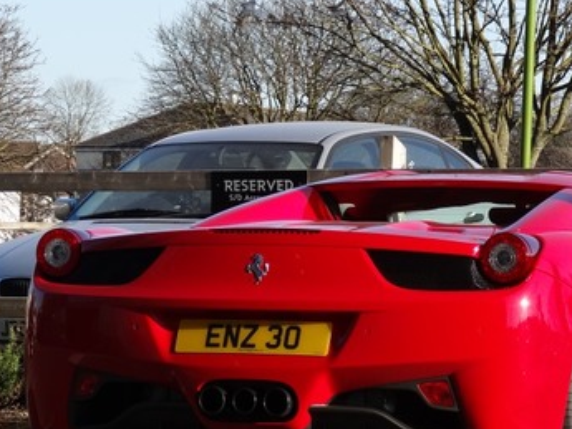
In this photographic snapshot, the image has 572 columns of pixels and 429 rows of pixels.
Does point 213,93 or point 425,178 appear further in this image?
point 213,93

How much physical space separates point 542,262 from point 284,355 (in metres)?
0.87

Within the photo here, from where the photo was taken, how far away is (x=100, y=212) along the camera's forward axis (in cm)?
1262

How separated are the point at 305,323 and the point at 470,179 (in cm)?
135

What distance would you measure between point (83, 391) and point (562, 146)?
6245 cm

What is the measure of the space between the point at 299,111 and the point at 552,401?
53.2 meters

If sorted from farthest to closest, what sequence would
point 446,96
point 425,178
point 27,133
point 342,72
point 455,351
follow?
1. point 342,72
2. point 27,133
3. point 446,96
4. point 425,178
5. point 455,351

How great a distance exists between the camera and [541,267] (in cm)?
609

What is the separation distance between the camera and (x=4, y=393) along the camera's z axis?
1117 centimetres

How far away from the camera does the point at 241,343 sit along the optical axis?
20.3ft

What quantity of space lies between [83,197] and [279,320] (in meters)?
7.11

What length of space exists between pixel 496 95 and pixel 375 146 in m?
22.2

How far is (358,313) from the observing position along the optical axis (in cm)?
607

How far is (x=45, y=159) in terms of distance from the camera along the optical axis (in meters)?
52.7

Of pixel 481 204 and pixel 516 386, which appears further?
pixel 481 204

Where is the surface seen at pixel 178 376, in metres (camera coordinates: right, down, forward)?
(-0.35, 0.52, 6.25)

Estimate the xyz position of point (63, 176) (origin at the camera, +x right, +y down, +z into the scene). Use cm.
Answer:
(-139, -24, 1216)

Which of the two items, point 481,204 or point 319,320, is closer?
point 319,320

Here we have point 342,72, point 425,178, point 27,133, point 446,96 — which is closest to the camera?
point 425,178

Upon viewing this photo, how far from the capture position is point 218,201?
1198cm

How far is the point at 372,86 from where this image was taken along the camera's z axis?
115 feet

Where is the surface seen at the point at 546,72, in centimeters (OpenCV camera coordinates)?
(450, -247, 3343)

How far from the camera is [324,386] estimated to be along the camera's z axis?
609 centimetres
